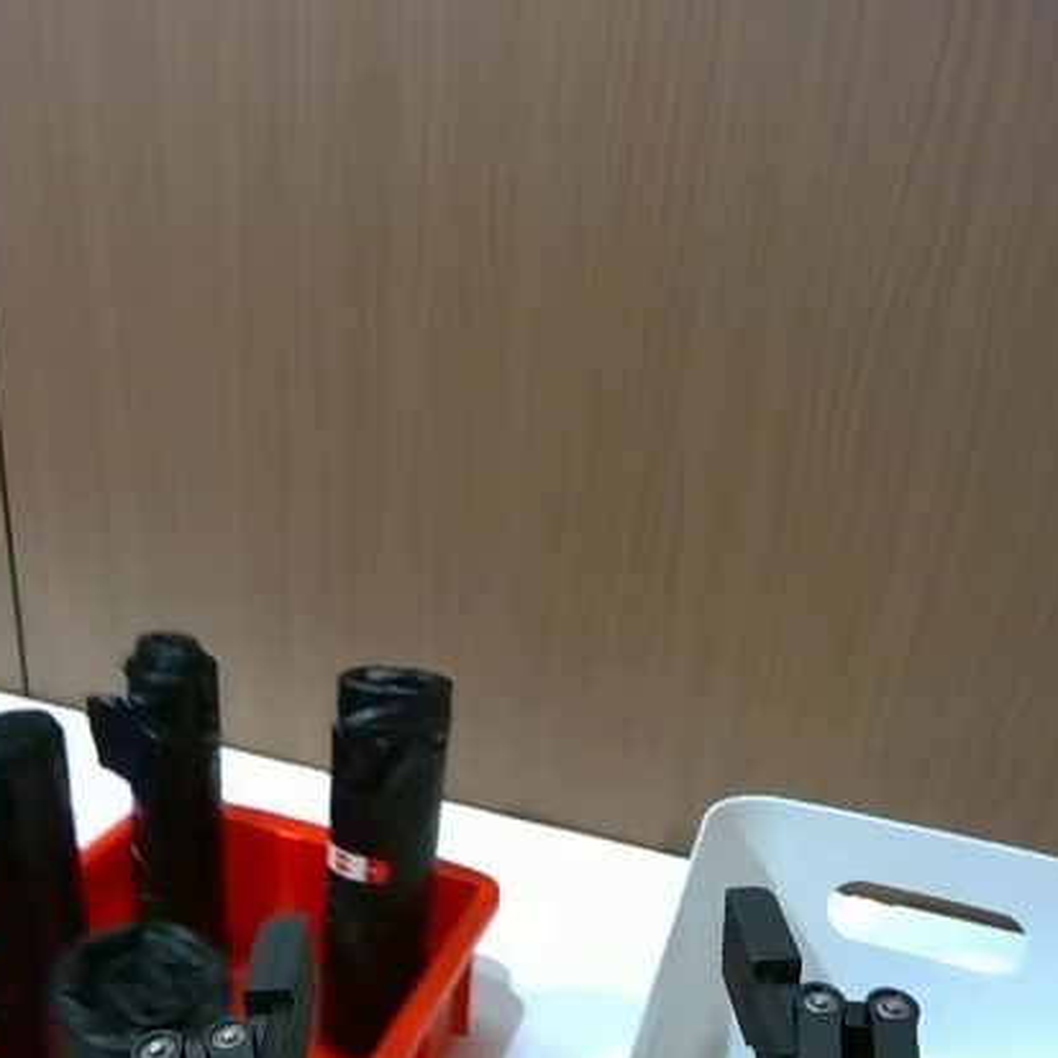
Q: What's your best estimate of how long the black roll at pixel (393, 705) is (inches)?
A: roughly 6.4 in
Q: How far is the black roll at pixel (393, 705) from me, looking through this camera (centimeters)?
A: roughly 38.7 cm
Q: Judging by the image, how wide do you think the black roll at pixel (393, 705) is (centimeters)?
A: roughly 4.3 cm
